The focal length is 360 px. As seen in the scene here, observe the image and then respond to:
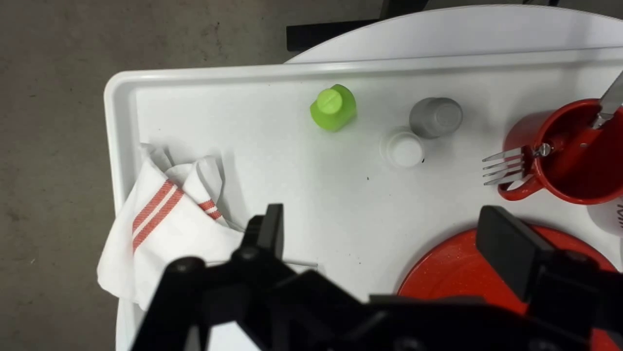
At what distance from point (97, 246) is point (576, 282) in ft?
4.925

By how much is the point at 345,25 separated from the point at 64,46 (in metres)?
0.988

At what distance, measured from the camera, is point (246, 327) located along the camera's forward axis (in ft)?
0.379

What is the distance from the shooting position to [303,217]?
0.424 meters

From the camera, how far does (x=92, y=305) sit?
1336 millimetres

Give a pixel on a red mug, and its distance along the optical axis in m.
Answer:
[579,151], 0.333 m

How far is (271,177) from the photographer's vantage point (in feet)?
1.388

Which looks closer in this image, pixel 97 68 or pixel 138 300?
pixel 138 300

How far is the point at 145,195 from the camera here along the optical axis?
0.410 meters

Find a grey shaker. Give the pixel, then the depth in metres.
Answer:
(435, 117), 0.325 metres

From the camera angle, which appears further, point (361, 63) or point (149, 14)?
point (149, 14)

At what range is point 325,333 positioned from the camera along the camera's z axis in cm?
8.1

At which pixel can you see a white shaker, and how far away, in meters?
(405, 148), 0.331 meters

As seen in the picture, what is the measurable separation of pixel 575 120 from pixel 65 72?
1.496 meters

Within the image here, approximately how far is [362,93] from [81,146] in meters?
1.252

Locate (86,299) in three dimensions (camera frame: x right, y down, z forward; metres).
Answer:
(-0.842, 0.460, 1.335)

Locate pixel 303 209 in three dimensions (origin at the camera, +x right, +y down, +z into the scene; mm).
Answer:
(-10, 40, 423)

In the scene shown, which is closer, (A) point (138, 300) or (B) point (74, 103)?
(A) point (138, 300)

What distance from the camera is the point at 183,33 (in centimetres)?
120.9

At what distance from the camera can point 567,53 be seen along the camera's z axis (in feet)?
1.175
